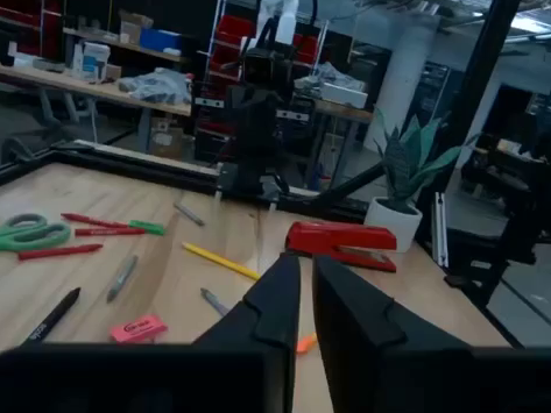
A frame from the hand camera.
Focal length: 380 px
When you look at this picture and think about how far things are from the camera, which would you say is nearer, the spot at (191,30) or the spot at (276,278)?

spot at (276,278)

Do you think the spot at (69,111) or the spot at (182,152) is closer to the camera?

spot at (69,111)

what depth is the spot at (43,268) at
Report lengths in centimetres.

40

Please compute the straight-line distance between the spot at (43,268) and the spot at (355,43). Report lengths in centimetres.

516

